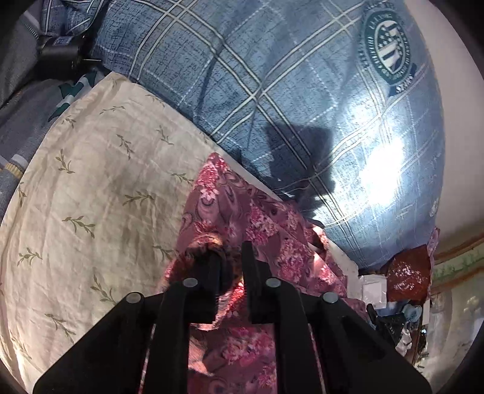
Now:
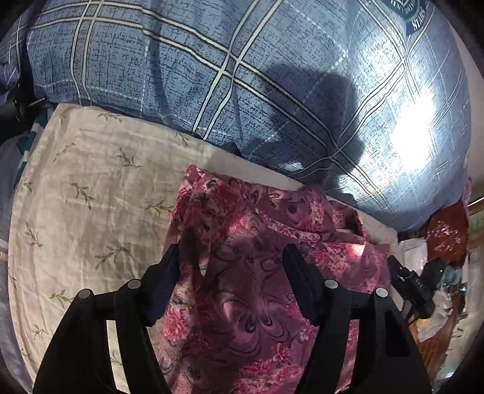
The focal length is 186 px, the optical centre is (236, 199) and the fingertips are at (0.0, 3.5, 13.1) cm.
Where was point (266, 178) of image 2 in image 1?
[256, 185]
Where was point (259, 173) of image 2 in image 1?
[252, 180]
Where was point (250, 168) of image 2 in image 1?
[246, 174]
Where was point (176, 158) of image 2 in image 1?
[197, 149]
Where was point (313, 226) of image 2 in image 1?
[288, 230]
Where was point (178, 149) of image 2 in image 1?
[200, 143]
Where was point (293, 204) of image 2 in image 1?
[275, 207]
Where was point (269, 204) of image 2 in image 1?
[259, 201]
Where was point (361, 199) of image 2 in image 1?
[328, 225]
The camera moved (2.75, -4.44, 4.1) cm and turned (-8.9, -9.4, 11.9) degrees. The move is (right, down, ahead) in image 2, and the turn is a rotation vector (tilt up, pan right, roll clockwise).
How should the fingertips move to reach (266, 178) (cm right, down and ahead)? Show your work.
In image 1: (256, 185)
Lens distortion: small
Corrected for the turn = (256, 185) rotated by (8.9, 9.4, -11.9) degrees = (282, 147)
Parallax in y = 147 − 178 = -31 px
Pixels from centre = 147 − 199 = -52 px
Depth = (focal length × move down − pixels from centre × move ahead) / parallax = (186 × (-4.44) − (-52) × 4.1) / (-31) = (-825.84 − (-213.2)) / (-31) = -612.64 / (-31) = 19.8 cm
Right of the camera = (x − centre x) × depth / focal length = (266 − 236) × 19.8 / 186 = 3.2 cm
Down from the camera = (y − centre y) × depth / focal length = (178 − 199) × 19.8 / 186 = -2.2 cm
From the fingertips = (right, down, depth) − fingertips = (3.2, -2.2, 19.8) − (0.0, 3.5, 13.1) = (3.2, -5.7, 6.7) cm
Between the fingers? no
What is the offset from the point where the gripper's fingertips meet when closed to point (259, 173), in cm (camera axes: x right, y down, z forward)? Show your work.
In image 1: (252, 180)
Lens distortion: small
Corrected for the turn = (252, 180) rotated by (8.9, 9.4, -11.9) degrees = (277, 143)
Parallax in y = 143 − 173 = -30 px
Pixels from centre = 143 − 199 = -56 px
Depth = (focal length × move down − pixels from centre × move ahead) / parallax = (186 × (-4.44) − (-56) × 4.1) / (-30) = (-825.84 − (-229.6)) / (-30) = -596.24 / (-30) = 19.9 cm
Right of the camera = (x − centre x) × depth / focal length = (259 − 236) × 19.9 / 186 = 2.5 cm
Down from the camera = (y − centre y) × depth / focal length = (173 − 199) × 19.9 / 186 = -2.8 cm
From the fingertips = (right, down, depth) − fingertips = (2.5, -2.8, 19.9) − (0.0, 3.5, 13.1) = (2.5, -6.3, 6.8) cm
Between the fingers? no
